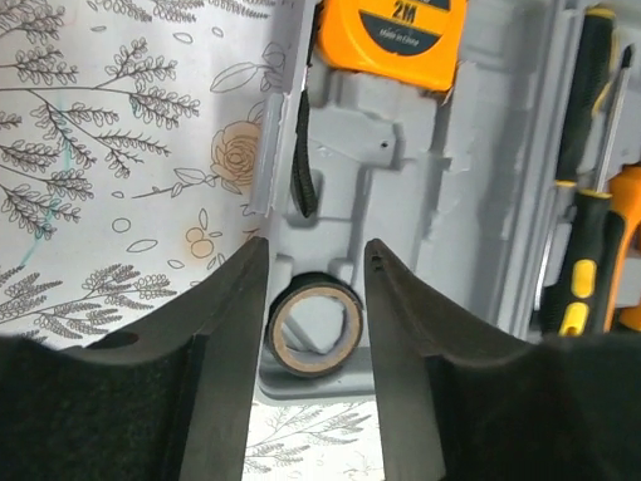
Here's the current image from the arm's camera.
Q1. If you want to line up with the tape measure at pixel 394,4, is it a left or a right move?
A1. right

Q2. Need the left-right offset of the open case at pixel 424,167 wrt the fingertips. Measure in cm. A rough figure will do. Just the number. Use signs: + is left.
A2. -5

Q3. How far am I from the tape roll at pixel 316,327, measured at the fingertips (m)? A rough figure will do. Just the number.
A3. 0.07

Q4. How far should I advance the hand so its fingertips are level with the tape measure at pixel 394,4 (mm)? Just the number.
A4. 88

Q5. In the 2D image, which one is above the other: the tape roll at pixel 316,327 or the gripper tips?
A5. The gripper tips

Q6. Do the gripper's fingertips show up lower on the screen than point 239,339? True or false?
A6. False

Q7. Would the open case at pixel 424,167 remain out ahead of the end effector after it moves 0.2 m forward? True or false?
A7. False

